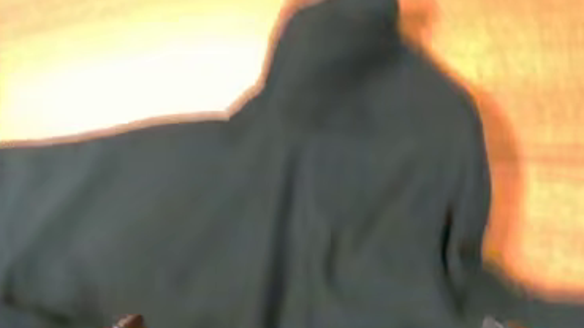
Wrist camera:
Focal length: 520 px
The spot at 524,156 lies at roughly 28.1 cm from the camera.
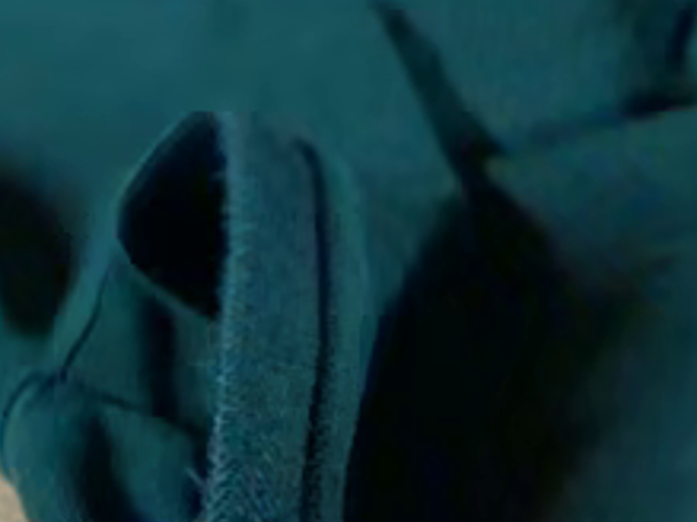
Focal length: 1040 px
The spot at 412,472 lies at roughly 34.3 cm from the camera.
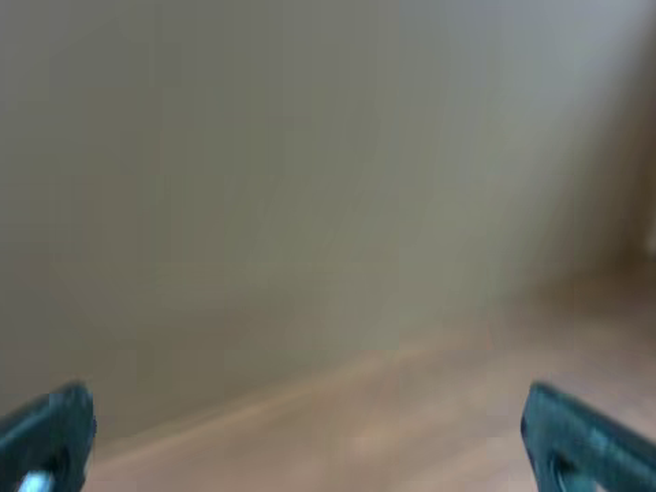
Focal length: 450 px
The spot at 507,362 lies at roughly 67.8 cm from the camera.
